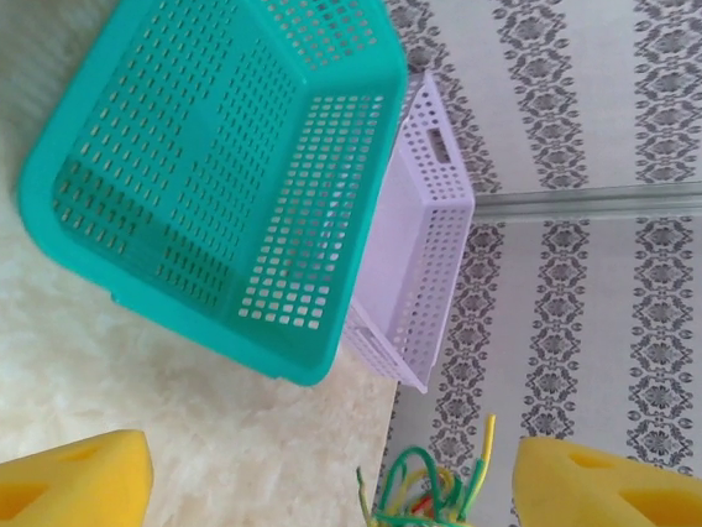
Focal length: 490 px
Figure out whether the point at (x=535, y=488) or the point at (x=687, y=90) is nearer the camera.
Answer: the point at (x=535, y=488)
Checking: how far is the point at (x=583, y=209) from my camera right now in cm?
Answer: 80.2 centimetres
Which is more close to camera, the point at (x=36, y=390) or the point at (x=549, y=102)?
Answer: the point at (x=36, y=390)
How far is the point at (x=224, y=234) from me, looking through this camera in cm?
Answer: 42.7 centimetres
